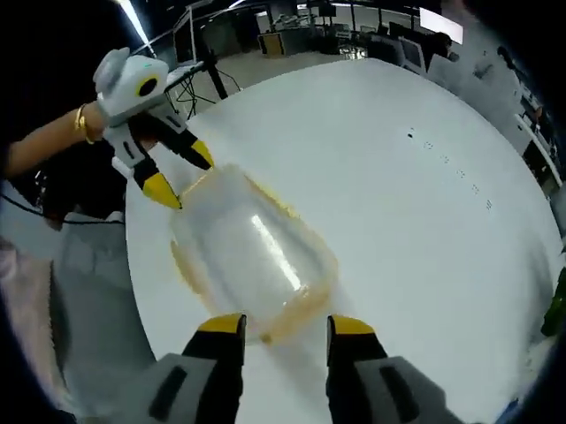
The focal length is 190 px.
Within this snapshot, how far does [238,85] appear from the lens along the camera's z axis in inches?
88.41

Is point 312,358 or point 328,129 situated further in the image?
point 328,129

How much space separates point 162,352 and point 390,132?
21.12 inches

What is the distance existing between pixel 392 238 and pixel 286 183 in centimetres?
16.3

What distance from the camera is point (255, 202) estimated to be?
0.259 metres

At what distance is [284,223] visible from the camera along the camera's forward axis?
0.236 m

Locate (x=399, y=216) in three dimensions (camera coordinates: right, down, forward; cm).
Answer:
(15.1, -1.3, 21.0)

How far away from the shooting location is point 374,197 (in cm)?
22.9

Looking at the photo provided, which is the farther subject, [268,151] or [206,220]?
[268,151]

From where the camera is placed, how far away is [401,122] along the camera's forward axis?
11.56 inches

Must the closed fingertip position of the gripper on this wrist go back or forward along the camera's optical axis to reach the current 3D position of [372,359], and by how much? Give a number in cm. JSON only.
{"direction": "back", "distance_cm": 6.8}

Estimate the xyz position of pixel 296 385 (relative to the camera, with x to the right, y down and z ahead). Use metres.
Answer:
(0.014, 0.172, 0.147)

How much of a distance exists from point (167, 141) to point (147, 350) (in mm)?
320

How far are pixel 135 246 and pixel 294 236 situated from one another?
30.3 centimetres

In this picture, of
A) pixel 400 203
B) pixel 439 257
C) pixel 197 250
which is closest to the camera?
pixel 439 257

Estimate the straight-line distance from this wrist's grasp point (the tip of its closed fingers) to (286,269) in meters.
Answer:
0.083

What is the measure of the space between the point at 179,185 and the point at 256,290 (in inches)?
9.98

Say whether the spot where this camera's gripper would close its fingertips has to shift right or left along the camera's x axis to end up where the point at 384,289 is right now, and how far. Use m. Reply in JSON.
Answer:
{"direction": "right", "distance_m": 0.100}

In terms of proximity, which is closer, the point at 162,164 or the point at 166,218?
the point at 166,218

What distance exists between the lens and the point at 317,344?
0.166 metres

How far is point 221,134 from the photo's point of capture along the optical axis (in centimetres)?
36.2

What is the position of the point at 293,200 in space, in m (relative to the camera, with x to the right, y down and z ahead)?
(0.012, -0.035, 0.248)

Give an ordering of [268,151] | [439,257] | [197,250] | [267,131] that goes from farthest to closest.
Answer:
[267,131] → [268,151] → [197,250] → [439,257]

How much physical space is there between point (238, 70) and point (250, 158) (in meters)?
3.671

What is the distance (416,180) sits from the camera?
0.747 ft

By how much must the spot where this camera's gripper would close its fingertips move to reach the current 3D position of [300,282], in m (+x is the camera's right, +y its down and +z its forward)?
(0.007, 0.006, 0.073)

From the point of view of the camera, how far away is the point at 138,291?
231 millimetres
